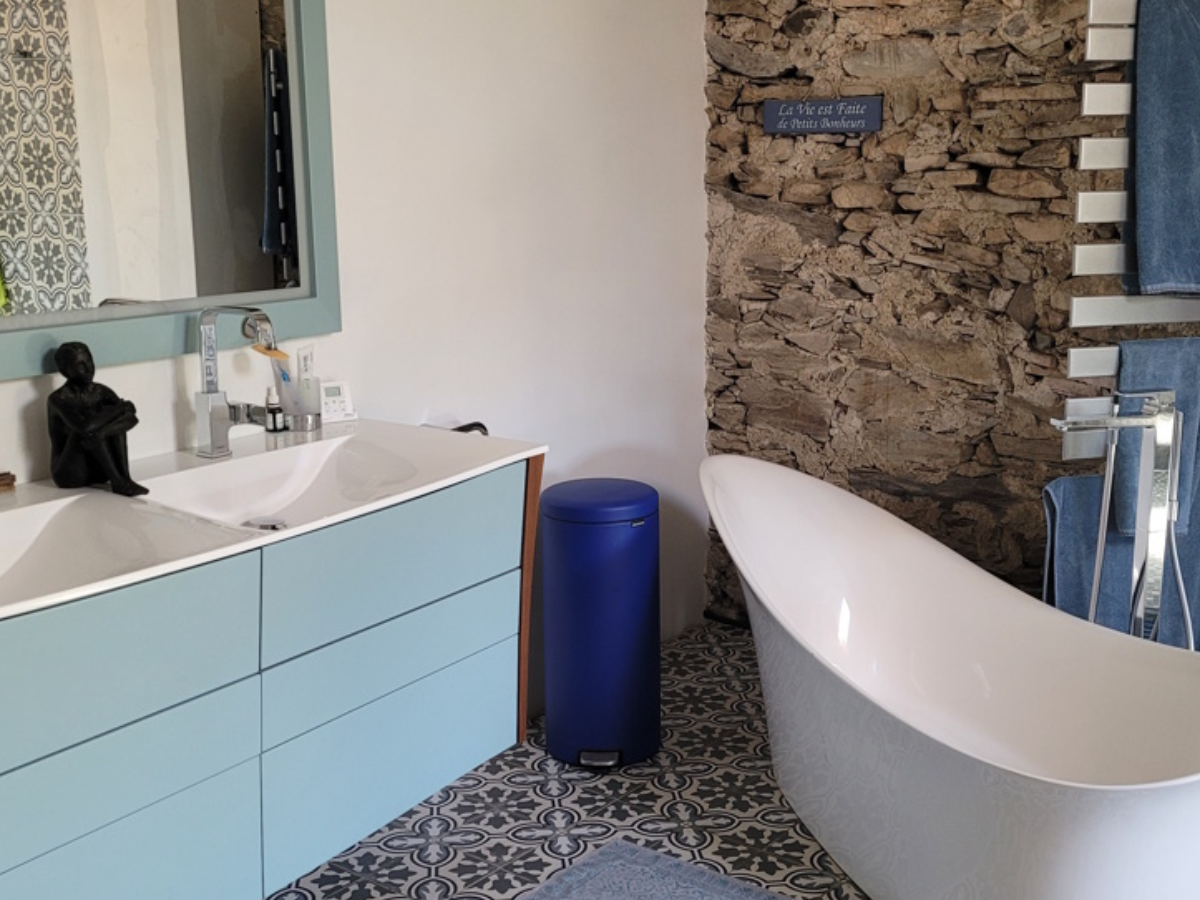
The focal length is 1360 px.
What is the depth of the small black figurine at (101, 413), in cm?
231.2
